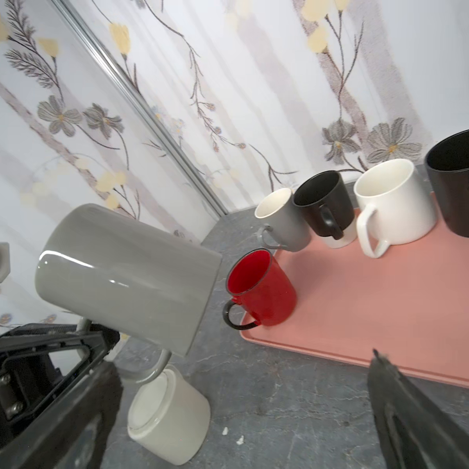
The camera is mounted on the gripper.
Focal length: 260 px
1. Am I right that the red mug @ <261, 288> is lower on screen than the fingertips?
No.
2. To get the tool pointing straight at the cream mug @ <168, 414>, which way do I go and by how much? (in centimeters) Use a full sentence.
Before approaching the cream mug @ <168, 414>, the arm must first move 9.0 centimeters left and 26.0 centimeters down.
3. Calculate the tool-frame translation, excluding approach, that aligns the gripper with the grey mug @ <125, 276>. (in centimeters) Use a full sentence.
The in-plane displacement from the gripper axis to the grey mug @ <125, 276> amounts to 7.8 centimeters left and 2.3 centimeters down.
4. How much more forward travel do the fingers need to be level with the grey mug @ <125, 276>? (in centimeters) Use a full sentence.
The approach depth from the fingertips to the grey mug @ <125, 276> is about 8.6 centimeters.
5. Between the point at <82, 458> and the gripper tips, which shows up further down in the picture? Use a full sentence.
The point at <82, 458> is further down in the picture.
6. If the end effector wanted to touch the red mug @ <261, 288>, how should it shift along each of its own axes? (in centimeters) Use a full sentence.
The TCP reaches the red mug @ <261, 288> after a tool-frame translation of 3.1 centimeters right, 16.1 centimeters down and 24.1 centimeters forward.
